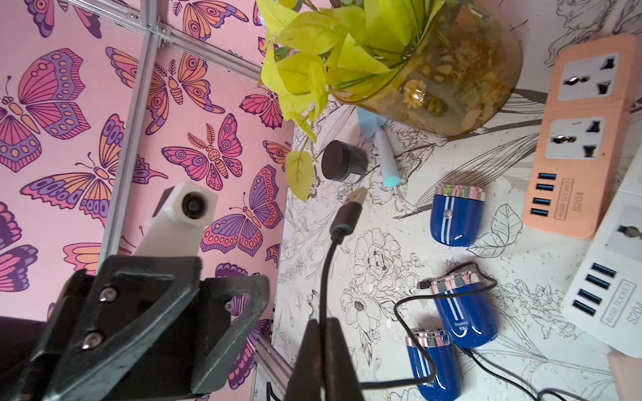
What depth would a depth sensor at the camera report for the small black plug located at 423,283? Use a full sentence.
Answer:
Along the camera's viewing axis, the small black plug located at 423,283 is 13.4 inches out.
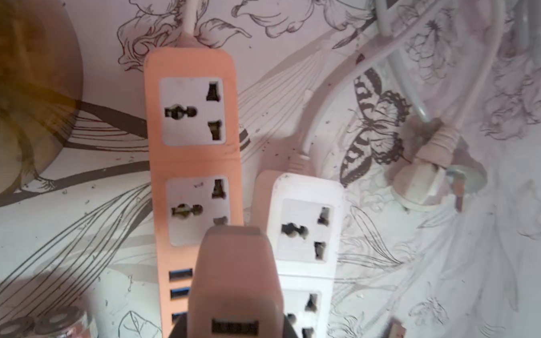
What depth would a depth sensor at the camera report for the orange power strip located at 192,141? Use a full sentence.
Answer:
Along the camera's viewing axis, the orange power strip located at 192,141 is 5.5 inches out.
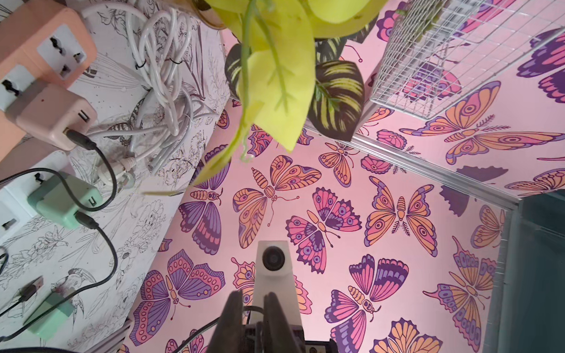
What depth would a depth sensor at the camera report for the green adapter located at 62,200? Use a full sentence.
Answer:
Along the camera's viewing axis, the green adapter located at 62,200 is 8.1 inches out.
